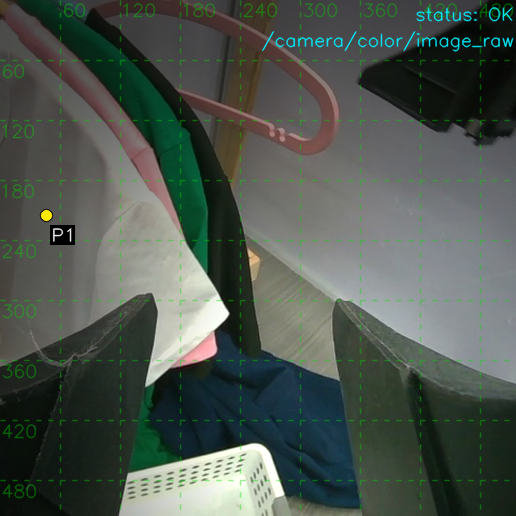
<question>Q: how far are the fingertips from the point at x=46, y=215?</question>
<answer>237 millimetres</answer>
